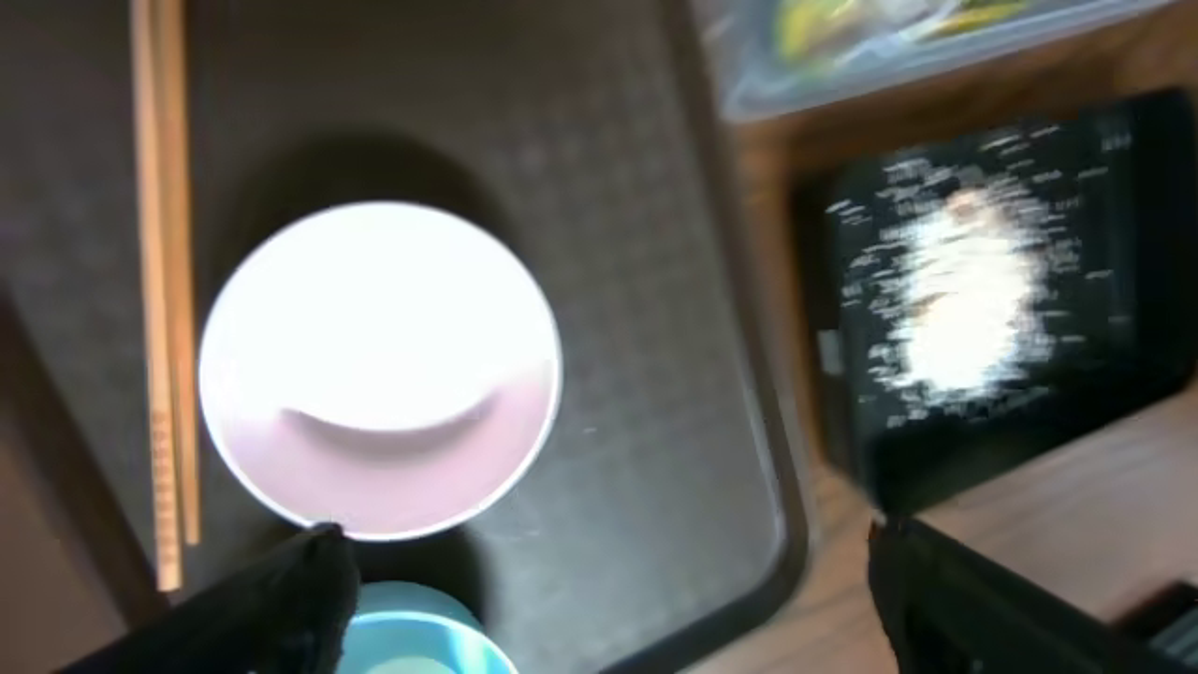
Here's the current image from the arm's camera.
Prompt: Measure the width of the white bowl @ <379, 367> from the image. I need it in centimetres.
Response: 12.6 centimetres

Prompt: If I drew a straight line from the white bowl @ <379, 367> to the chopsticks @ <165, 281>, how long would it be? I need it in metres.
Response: 0.082 metres

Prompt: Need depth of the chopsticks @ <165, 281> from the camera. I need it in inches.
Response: 8.8 inches

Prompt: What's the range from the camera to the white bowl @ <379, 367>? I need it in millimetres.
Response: 253 millimetres

